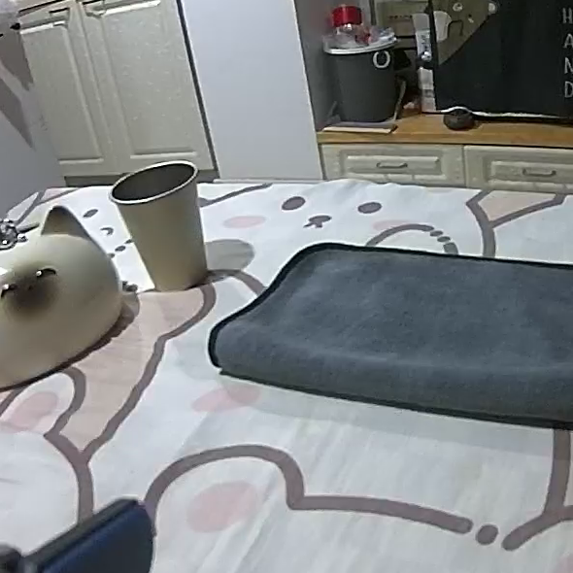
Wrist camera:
Would you mind estimating how wide the cup at (x=156, y=200) is? No need to be exact.

Approximately 0.07 meters

depth from camera for the grey underside at (x=394, y=327)
No need to be exact.

Approximately 0.55 meters

From where this photo was taken, how far away is the cup at (x=156, y=200)? No need to be exact.

Approximately 0.59 meters

